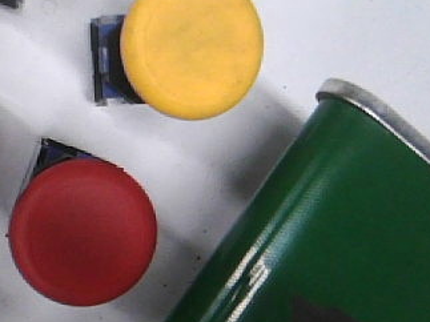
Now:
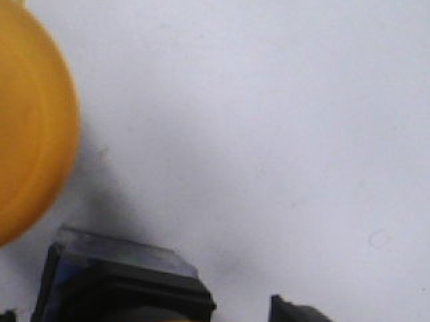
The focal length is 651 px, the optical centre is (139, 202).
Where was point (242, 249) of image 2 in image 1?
hidden
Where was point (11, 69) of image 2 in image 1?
out of view
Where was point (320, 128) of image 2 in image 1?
out of view
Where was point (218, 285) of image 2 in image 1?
hidden
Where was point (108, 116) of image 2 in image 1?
out of view
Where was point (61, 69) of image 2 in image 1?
out of view
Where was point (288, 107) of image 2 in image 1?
out of view
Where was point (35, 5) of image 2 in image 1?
out of view
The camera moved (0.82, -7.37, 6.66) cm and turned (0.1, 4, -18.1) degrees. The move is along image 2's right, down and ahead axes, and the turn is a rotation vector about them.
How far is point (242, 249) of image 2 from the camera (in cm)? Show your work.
In image 1: hidden, so can't triangulate
Depth ~ 17.8 cm
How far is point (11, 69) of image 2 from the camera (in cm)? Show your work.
In image 1: out of view, so can't triangulate
Depth ~ 8.4 cm
